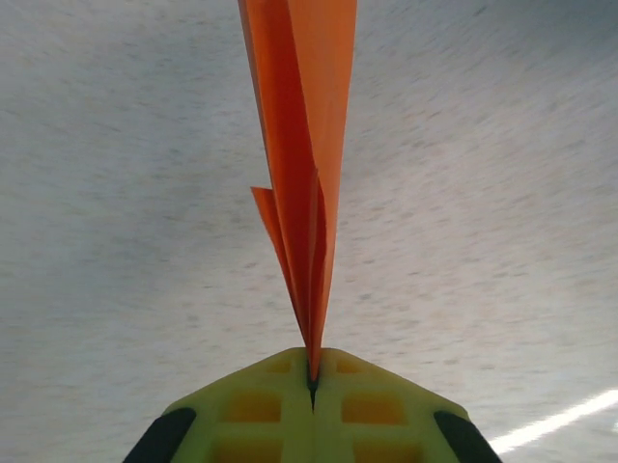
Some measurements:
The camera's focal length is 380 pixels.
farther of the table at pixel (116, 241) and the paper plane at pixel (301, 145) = table
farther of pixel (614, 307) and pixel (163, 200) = pixel (163, 200)
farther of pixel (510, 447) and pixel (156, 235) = pixel (156, 235)
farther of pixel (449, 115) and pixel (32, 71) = pixel (32, 71)
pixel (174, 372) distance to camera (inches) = 11.6
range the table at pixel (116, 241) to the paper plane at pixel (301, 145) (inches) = 10.9
